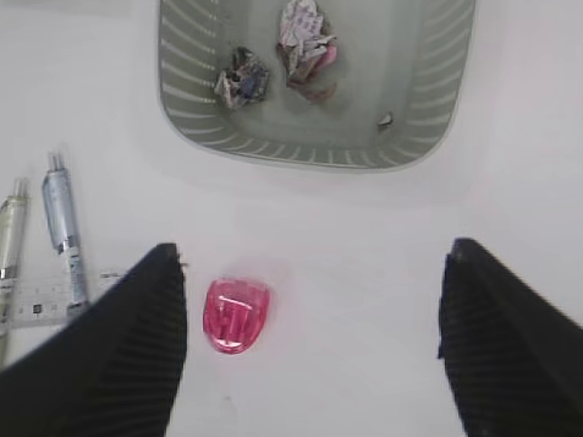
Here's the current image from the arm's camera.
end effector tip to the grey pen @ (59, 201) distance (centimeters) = 29.9
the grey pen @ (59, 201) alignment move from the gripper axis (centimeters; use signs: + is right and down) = -15.2, 12.0
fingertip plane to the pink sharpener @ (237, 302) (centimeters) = 18.5
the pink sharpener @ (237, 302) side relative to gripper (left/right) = left
